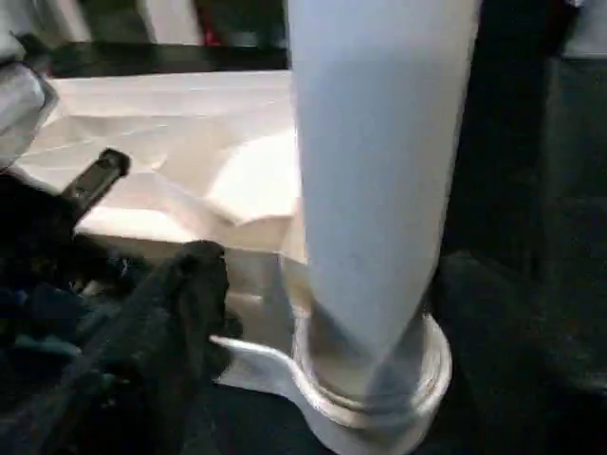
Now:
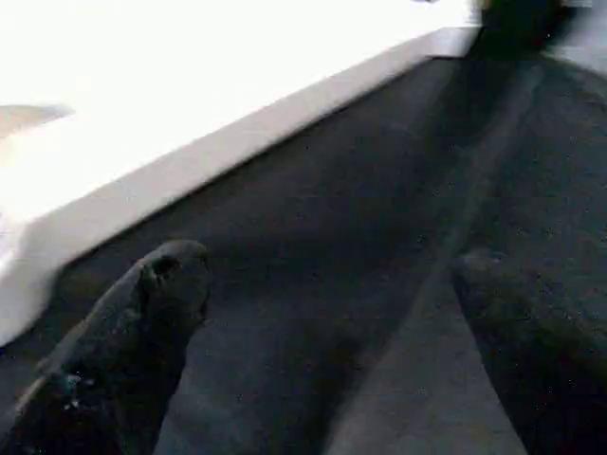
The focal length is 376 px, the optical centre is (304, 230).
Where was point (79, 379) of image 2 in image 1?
on the gripper
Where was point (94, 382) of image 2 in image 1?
on the gripper
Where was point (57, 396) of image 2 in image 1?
on the gripper
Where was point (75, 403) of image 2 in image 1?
on the gripper
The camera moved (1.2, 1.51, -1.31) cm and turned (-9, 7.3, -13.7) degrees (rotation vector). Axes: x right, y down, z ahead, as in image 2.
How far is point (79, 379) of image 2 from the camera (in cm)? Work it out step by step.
In image 1: it moves with the camera, so can't triangulate
Estimated depth ~ 5.7 cm
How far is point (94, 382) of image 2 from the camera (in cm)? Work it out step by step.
In image 1: it moves with the camera, so can't triangulate
Estimated depth ~ 5.8 cm
